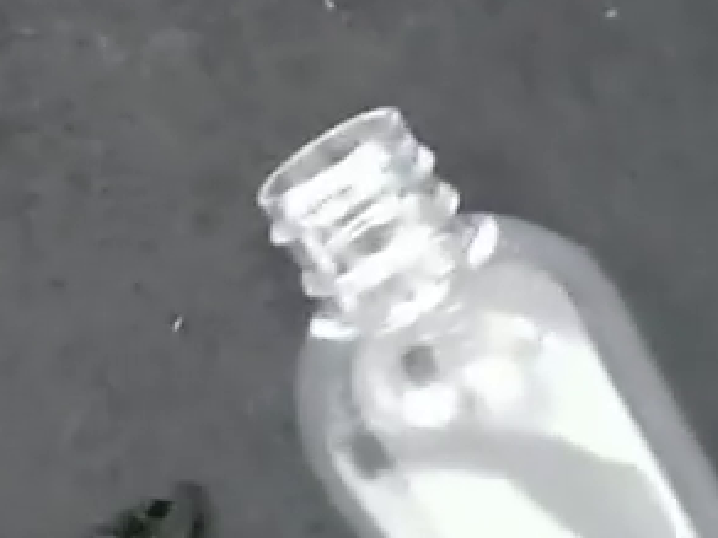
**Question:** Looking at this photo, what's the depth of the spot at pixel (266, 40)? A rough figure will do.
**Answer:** 5 inches

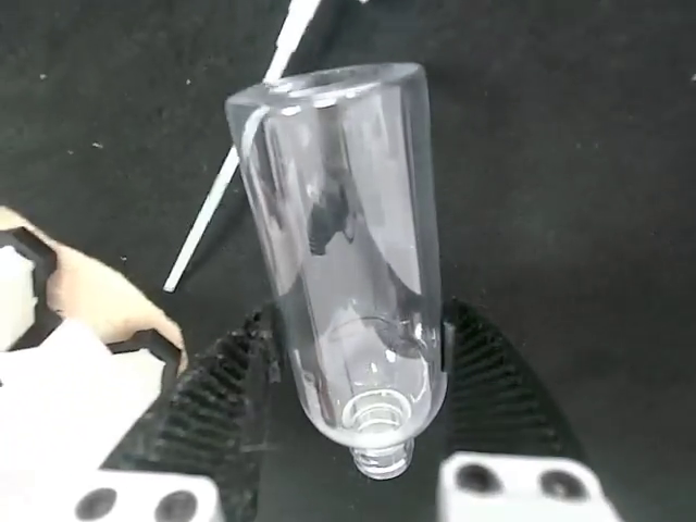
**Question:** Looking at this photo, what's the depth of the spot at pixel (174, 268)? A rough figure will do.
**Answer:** 6 inches

